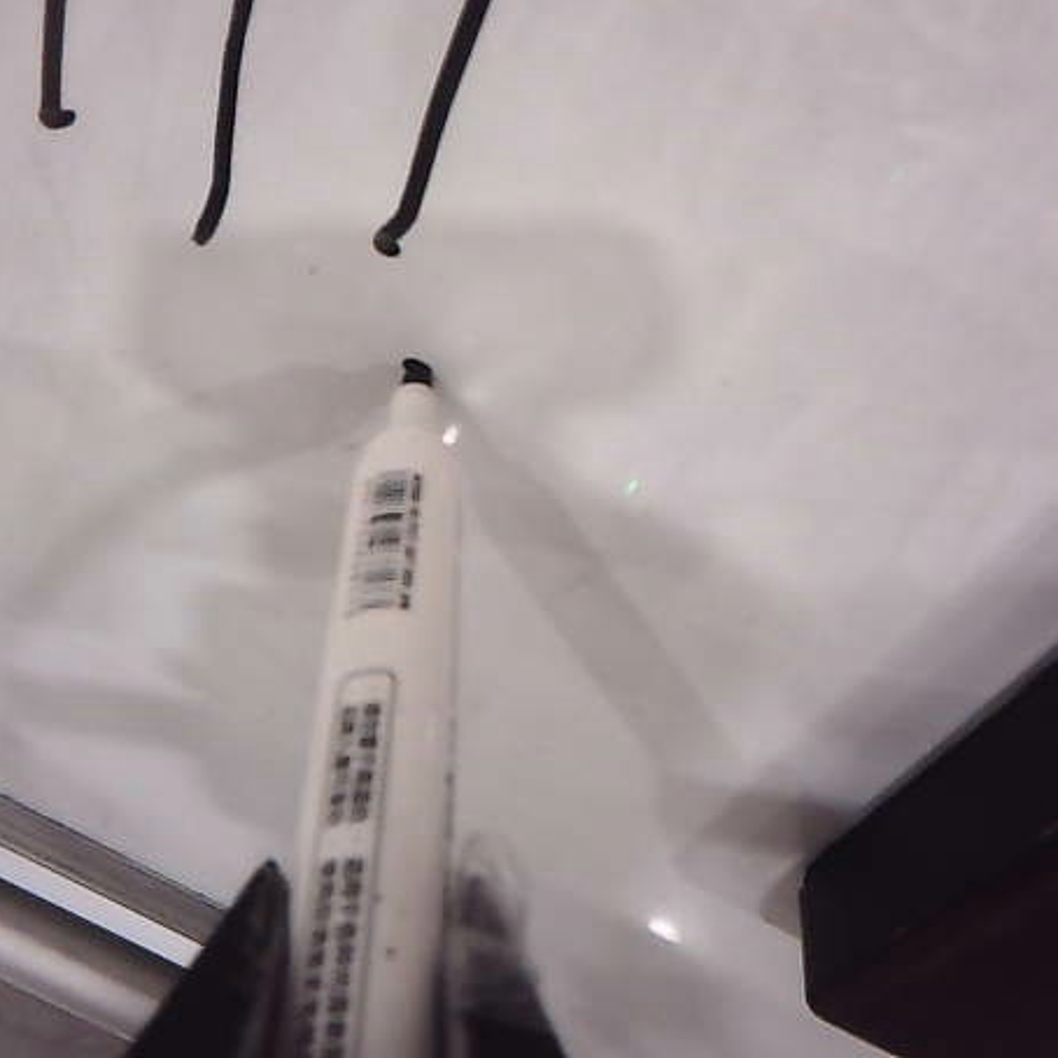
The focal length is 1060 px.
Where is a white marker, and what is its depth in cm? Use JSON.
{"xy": [378, 812], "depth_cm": 9.8}
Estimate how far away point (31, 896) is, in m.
0.275
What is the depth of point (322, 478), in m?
0.180
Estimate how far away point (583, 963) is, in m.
0.240
